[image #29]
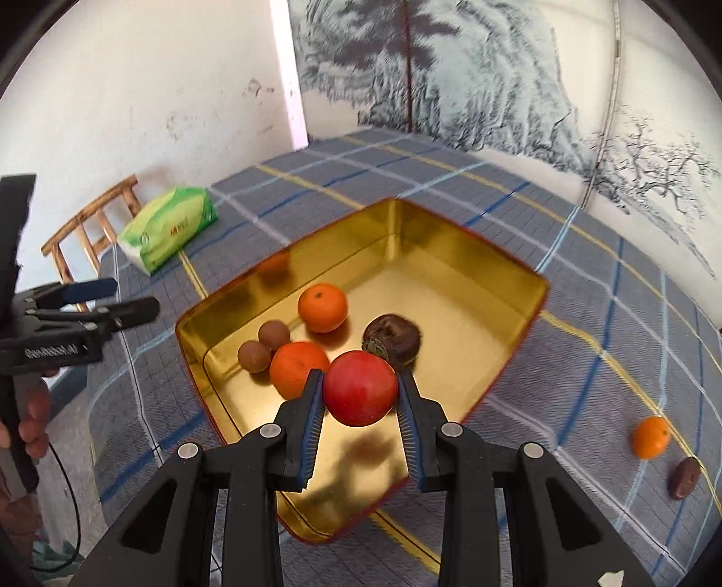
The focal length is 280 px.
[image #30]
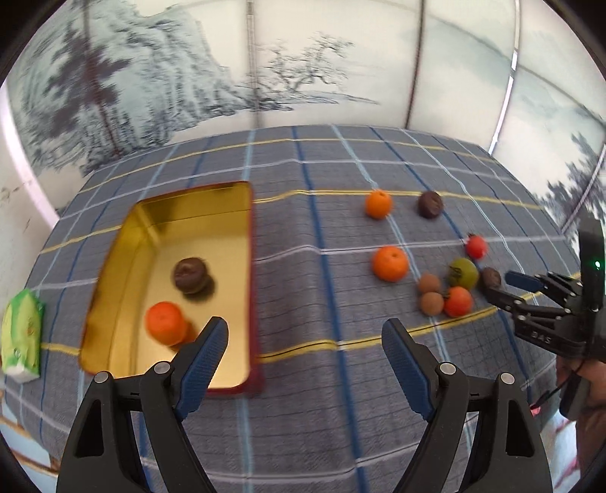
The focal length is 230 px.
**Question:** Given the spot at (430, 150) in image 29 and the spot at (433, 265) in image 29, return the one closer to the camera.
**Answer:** The spot at (433, 265) in image 29.

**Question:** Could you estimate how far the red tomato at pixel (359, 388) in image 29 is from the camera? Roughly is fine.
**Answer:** Approximately 10 centimetres.

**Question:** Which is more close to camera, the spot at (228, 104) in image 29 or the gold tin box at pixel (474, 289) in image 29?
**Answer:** The gold tin box at pixel (474, 289) in image 29.

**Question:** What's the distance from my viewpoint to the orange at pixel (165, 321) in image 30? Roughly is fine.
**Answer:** Approximately 17 centimetres.

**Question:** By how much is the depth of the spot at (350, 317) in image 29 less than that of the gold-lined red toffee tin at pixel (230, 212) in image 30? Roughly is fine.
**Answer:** 8 centimetres.

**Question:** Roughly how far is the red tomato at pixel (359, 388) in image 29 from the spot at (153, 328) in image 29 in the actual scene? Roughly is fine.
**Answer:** Approximately 25 centimetres.

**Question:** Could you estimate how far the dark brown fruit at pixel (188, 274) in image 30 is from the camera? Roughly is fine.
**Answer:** Approximately 21 centimetres.

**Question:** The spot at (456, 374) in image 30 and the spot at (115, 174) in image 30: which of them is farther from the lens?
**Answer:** The spot at (115, 174) in image 30.

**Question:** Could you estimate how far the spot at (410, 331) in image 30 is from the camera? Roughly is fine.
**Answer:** Approximately 20 centimetres.

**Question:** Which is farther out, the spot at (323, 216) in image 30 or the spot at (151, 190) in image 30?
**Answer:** The spot at (151, 190) in image 30.

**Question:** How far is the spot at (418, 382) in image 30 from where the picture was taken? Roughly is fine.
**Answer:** Approximately 7 centimetres.

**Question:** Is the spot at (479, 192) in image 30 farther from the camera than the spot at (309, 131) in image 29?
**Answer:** No.

